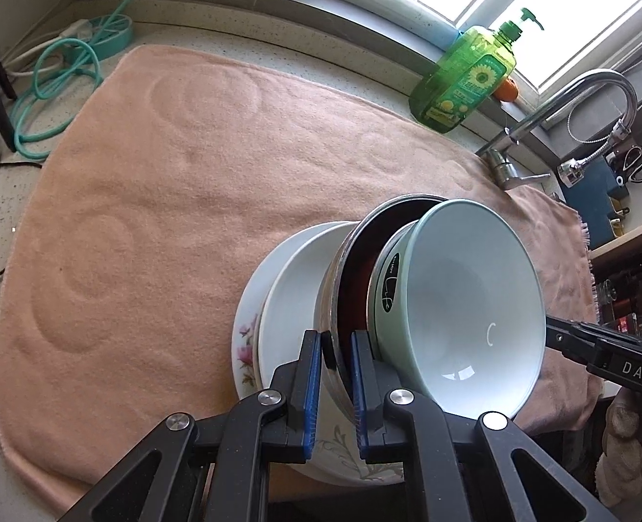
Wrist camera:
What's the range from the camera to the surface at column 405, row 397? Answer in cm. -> 7.5 cm
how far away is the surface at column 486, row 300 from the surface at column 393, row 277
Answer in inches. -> 3.2 in
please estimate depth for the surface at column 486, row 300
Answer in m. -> 0.151 m
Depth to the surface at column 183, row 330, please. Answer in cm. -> 18.3 cm
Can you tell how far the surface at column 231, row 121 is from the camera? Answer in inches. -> 10.1 in
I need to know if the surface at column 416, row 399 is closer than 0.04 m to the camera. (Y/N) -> N
